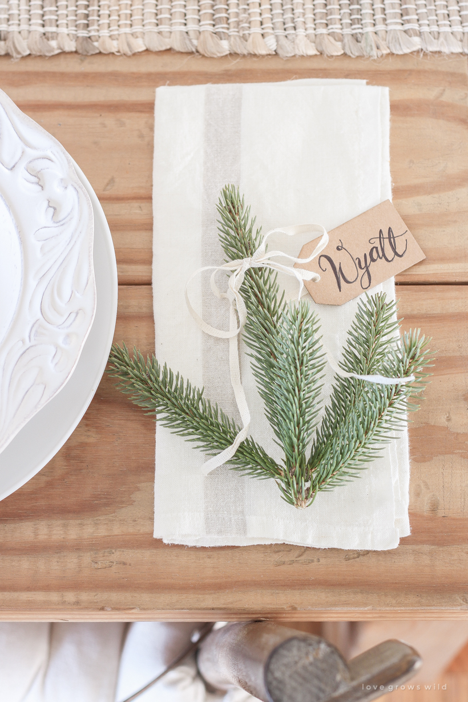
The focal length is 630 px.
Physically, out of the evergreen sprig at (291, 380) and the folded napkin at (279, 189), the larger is the folded napkin.
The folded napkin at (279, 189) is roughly 14.1 cm across.
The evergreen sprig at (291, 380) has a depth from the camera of 29.8 cm.
